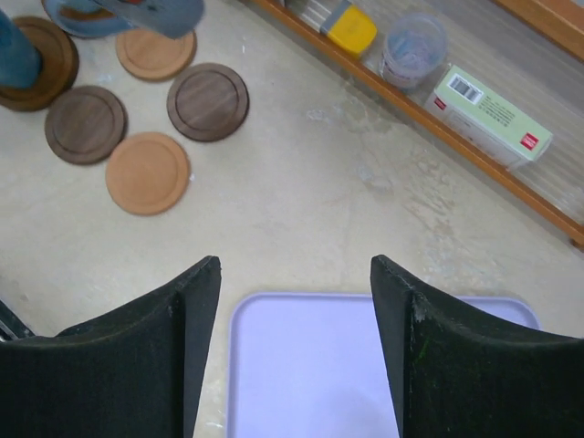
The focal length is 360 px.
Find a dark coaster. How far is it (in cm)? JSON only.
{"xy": [207, 102], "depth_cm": 39.0}
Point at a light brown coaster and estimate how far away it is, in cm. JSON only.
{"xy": [149, 166], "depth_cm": 38.2}
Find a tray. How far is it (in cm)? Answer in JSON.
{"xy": [308, 376], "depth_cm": 35.7}
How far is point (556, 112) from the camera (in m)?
0.385
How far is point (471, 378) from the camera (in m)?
0.064
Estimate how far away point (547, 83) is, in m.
0.388
